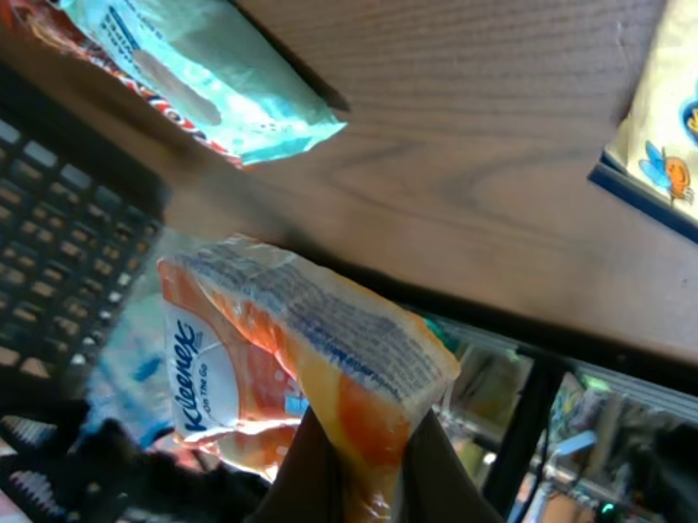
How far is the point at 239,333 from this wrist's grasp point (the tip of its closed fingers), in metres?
0.031

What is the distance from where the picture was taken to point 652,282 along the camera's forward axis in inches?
8.64

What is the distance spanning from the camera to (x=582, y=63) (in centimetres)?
13.2

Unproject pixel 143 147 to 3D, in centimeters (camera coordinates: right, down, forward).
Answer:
(-20.1, -11.1, 46.1)

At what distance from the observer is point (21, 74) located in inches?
17.25

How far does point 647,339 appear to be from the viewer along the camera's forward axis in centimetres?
28.1

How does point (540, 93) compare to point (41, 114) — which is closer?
point (540, 93)

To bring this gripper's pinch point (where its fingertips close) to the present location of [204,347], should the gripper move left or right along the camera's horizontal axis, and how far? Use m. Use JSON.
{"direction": "left", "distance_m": 0.033}

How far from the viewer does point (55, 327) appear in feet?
1.570

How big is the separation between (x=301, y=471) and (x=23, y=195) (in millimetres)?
495

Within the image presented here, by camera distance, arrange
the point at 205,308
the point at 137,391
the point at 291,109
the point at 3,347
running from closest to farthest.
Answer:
the point at 205,308 → the point at 291,109 → the point at 3,347 → the point at 137,391

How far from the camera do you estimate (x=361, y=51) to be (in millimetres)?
176

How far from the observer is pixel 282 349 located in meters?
0.087

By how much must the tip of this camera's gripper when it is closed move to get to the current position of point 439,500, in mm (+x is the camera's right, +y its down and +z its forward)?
(10, -5, -37)

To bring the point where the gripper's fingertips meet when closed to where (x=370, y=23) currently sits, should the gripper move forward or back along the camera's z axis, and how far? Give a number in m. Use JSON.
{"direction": "forward", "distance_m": 0.065}

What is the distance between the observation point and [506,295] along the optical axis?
0.335 metres

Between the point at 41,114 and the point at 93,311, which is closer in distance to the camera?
the point at 41,114

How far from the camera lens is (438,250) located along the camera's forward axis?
32.2cm

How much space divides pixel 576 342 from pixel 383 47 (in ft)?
0.867

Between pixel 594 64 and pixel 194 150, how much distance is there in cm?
32.9

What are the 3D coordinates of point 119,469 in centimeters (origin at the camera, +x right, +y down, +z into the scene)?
(-16.8, 15.3, 34.6)

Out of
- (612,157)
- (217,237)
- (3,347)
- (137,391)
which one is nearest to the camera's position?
(612,157)

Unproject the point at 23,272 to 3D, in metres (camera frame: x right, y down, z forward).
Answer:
(-0.312, 0.010, 0.454)

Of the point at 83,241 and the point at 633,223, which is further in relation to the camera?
the point at 83,241

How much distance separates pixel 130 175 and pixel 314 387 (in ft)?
1.679

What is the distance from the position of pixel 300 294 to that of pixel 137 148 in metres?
0.454

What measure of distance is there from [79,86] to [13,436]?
0.294 m
